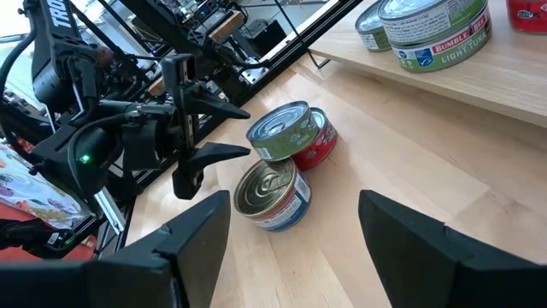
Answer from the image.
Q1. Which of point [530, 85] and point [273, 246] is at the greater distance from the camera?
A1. point [273, 246]

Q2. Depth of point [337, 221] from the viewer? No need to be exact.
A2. around 280 millimeters

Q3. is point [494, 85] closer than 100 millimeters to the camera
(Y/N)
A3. N

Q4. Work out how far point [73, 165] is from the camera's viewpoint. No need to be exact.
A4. around 278 millimeters

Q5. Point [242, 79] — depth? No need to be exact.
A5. around 643 millimeters

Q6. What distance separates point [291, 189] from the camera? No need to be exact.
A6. around 294 millimeters

